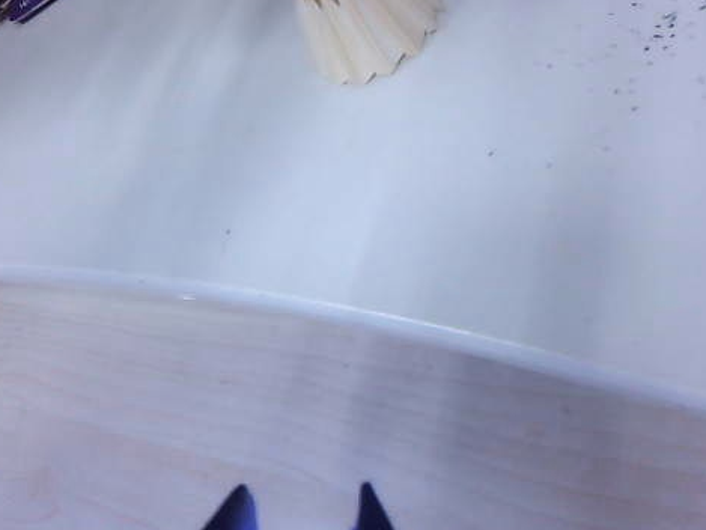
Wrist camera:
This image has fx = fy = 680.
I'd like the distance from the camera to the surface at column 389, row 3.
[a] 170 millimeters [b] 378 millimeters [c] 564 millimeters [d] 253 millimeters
d
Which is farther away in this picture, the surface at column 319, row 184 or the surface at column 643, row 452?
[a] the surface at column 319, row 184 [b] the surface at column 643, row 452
a
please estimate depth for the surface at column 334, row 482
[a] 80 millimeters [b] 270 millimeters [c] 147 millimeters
b
